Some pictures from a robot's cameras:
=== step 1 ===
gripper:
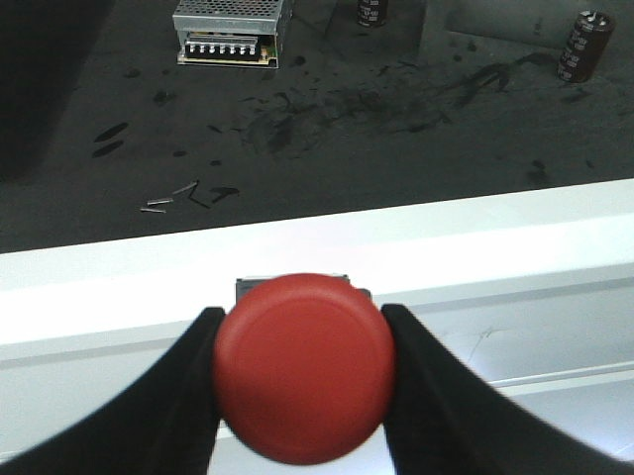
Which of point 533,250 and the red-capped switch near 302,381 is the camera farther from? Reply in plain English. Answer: That's point 533,250.
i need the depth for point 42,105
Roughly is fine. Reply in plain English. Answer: Somewhere near 0.43 m.
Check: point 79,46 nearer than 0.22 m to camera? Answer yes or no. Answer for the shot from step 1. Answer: no
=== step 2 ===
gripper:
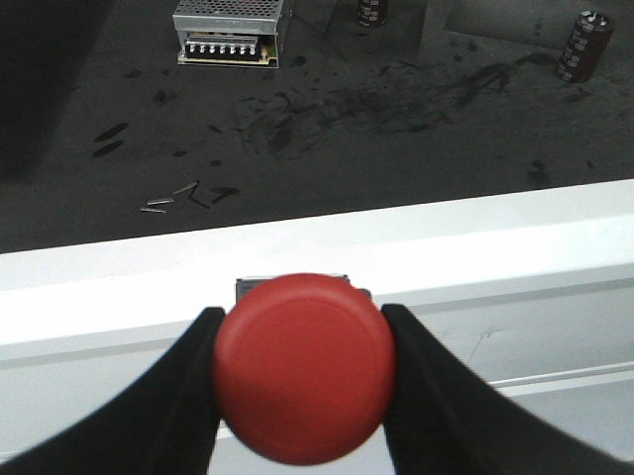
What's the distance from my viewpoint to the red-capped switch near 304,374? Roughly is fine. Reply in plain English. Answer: It's roughly 0.09 m from the lens.
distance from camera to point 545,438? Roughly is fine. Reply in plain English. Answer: 0.07 m or so.
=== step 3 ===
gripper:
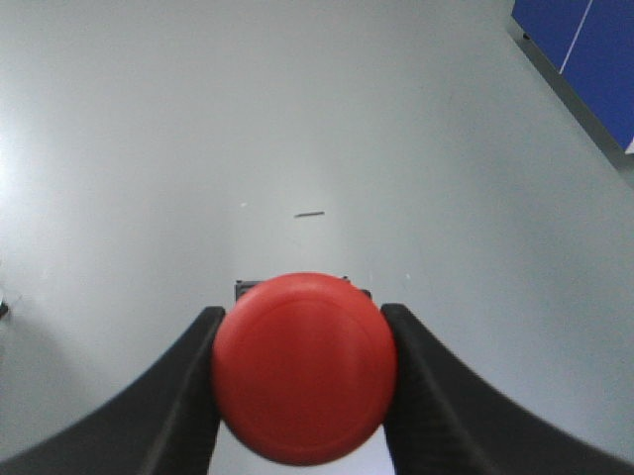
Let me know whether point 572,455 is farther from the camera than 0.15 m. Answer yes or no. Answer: no
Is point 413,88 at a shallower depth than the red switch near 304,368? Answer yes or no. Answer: no
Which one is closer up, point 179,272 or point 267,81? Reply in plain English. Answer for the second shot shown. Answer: The closer one is point 179,272.
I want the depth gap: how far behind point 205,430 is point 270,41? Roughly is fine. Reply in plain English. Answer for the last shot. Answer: Just about 1.87 m.
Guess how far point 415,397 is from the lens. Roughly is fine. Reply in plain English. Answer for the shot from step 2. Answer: Estimated at 0.09 m.
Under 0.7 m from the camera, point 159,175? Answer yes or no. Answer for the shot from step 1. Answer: yes
